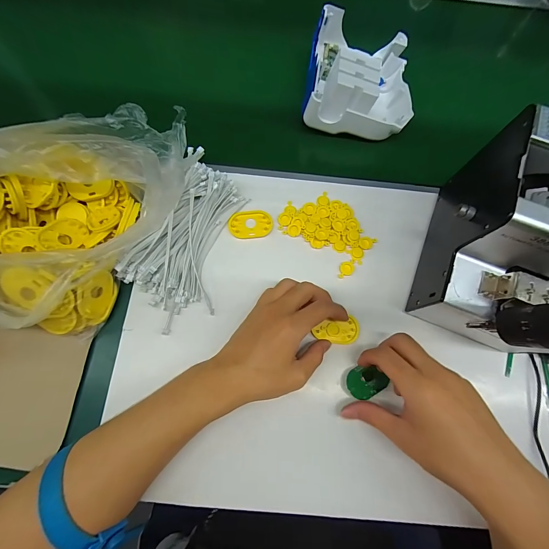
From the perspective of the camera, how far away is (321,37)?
43.2cm

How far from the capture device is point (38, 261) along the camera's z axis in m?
0.264

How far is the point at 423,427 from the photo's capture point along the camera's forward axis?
0.236m

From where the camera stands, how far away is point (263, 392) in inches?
10.23

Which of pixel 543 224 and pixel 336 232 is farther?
pixel 336 232

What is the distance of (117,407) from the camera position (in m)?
0.298

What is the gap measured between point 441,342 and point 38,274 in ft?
1.418

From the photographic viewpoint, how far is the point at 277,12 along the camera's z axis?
2.270 feet

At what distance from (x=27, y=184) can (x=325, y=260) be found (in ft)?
1.141

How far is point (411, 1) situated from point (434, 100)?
0.748 ft

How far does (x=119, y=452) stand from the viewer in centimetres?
23.5

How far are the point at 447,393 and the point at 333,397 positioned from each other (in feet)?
0.383

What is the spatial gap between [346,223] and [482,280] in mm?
158

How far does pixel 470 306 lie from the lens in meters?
0.267

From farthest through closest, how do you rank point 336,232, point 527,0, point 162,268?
point 527,0 > point 336,232 > point 162,268

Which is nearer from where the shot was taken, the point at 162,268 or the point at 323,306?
the point at 323,306

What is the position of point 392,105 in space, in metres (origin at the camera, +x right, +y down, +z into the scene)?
(0.174, -0.249, 0.418)

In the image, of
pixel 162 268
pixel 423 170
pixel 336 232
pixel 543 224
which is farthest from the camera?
pixel 423 170

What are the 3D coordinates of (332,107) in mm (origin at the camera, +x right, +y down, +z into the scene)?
(78, -226, 382)

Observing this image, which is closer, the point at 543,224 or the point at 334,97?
the point at 543,224

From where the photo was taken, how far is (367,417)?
280 millimetres

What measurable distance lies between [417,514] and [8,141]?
52.4 centimetres

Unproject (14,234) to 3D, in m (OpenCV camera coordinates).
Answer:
(-0.272, -0.042, 0.296)
